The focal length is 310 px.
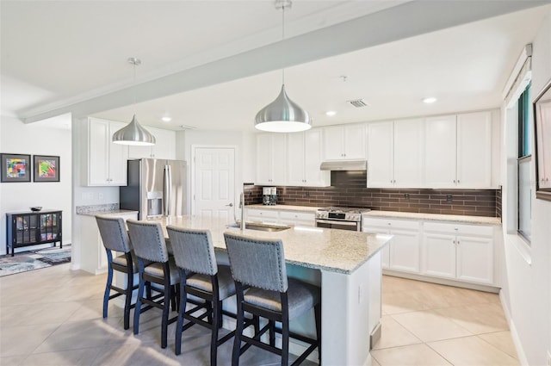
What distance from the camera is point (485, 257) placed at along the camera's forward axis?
12.1 feet

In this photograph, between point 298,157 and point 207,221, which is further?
point 298,157

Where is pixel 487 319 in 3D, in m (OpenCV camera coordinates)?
(2.10, 1.34, 3.03)

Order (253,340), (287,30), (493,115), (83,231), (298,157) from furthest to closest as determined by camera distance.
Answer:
(298,157)
(83,231)
(493,115)
(287,30)
(253,340)

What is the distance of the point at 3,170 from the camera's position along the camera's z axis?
552 cm

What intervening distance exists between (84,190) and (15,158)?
86.7 inches

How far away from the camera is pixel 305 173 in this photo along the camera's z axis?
541 centimetres

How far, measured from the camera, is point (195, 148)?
564 cm

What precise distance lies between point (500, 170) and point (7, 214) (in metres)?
7.74

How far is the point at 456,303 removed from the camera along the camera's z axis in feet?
11.2

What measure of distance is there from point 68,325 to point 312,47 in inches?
131

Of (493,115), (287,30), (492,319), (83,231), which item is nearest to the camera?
(287,30)

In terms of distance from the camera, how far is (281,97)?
6.97ft

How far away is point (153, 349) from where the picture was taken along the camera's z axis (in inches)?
97.4

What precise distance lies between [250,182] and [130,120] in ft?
7.67

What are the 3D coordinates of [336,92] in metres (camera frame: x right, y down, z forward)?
(0.64, -0.95, 3.21)

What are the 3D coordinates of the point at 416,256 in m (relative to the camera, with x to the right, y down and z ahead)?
(1.89, 0.98, 4.11)

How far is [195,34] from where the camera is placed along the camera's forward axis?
8.54 ft

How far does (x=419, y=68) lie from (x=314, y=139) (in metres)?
2.81

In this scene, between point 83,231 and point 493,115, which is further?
point 83,231

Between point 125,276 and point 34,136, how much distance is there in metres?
4.52

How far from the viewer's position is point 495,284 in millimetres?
3637
